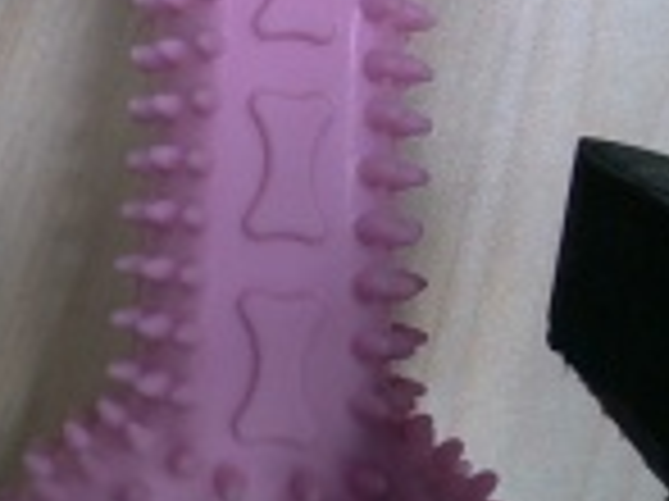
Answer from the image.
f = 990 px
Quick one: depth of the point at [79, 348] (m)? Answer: 0.13 m
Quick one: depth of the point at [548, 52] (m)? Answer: 0.14 m
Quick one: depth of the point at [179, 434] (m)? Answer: 0.10 m
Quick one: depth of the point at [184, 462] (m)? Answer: 0.10 m
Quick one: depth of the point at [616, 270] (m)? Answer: 0.10 m
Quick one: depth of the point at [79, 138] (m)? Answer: 0.13 m
